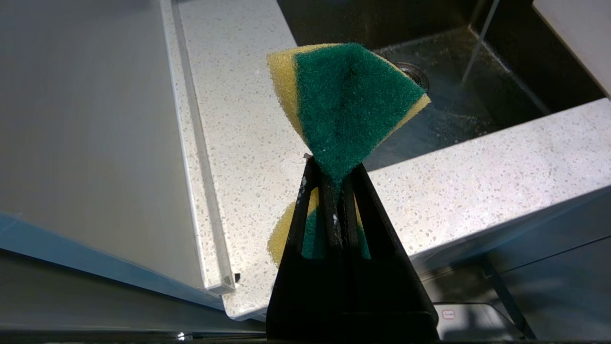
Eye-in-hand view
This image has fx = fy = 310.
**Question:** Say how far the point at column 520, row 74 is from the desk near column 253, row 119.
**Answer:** 64.0 centimetres

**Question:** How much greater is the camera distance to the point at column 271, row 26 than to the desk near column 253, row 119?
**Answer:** 9.6 centimetres

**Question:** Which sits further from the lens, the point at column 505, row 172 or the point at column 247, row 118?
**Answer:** the point at column 247, row 118

